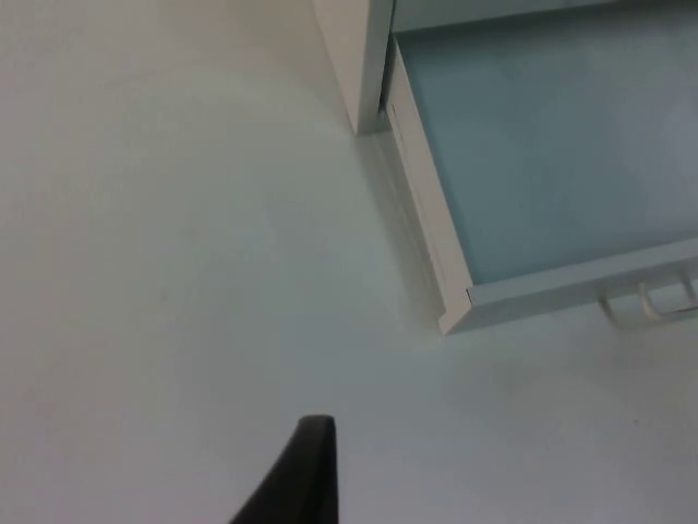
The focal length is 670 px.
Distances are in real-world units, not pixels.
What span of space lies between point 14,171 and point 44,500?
0.233 meters

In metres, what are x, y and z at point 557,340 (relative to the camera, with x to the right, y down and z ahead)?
(0.137, 0.044, 0.449)

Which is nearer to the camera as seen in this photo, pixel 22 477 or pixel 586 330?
pixel 22 477

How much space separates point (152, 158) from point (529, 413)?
319 mm

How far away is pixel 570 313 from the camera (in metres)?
0.458

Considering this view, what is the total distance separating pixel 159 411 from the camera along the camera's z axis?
414mm

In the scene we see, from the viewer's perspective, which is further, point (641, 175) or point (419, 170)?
point (641, 175)

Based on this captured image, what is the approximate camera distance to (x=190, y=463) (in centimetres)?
40.2

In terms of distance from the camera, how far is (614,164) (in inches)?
20.23

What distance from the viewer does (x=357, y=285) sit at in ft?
1.503

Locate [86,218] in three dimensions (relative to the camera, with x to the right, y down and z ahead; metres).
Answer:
(-0.186, -0.039, 0.469)

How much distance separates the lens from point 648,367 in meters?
0.444

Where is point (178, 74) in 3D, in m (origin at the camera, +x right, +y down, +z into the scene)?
(-0.137, -0.156, 0.529)

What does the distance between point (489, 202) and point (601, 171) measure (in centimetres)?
9.3

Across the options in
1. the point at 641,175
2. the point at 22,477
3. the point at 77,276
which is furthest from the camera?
the point at 641,175

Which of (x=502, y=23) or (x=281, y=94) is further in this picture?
(x=281, y=94)

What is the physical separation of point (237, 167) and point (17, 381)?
0.204m

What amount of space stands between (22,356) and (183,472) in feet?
0.421

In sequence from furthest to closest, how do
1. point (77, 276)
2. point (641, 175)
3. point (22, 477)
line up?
1. point (641, 175)
2. point (77, 276)
3. point (22, 477)

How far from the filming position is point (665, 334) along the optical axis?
1.492ft

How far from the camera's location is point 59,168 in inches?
19.11

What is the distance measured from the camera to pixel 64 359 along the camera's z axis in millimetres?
425

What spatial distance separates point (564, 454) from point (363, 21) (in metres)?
0.293
